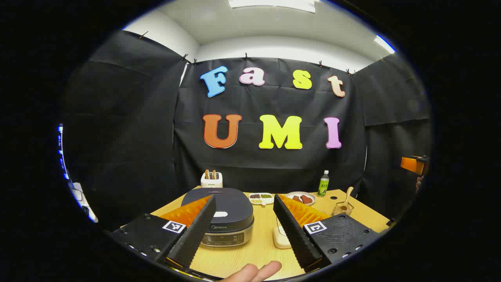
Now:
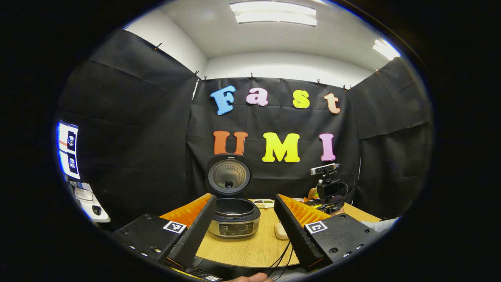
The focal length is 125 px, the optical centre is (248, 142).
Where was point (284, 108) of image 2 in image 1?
[283, 88]
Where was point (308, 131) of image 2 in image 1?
[311, 113]
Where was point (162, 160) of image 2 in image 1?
[147, 151]
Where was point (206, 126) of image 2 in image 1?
[196, 110]
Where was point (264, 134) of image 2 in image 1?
[261, 117]
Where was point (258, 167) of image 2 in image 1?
[255, 155]
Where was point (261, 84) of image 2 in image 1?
[257, 63]
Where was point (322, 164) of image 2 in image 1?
[327, 152]
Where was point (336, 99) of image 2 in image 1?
[340, 82]
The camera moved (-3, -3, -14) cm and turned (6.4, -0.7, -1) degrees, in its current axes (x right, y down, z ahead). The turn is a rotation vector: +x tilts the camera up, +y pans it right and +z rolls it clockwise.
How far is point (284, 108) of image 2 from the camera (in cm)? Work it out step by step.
Same point in image 1: (283, 88)
Lens distortion: too large to triangulate
Depth by eye ≈ 112.2 cm
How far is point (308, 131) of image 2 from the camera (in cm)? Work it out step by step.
Same point in image 1: (311, 113)
Lens distortion: too large to triangulate
Depth by eye ≈ 104.8 cm
